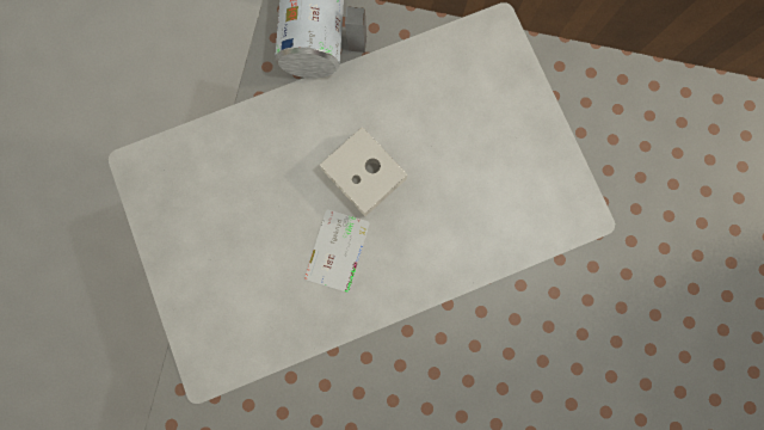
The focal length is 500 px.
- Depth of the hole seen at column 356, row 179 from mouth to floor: 1.2cm
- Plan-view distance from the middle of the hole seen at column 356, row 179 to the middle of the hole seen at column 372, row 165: 2.4cm
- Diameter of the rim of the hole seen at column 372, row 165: 1.8cm
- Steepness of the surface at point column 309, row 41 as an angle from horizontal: 11 deg
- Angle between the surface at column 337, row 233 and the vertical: 90 deg
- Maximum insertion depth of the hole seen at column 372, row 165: 2.3cm
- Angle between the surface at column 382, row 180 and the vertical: 90 deg
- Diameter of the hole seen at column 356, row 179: 1.1cm
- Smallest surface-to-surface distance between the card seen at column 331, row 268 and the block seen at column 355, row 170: 0.4cm
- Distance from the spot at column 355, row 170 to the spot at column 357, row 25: 16.1cm
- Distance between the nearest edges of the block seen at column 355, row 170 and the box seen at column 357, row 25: 10.4cm
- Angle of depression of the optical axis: 82 deg
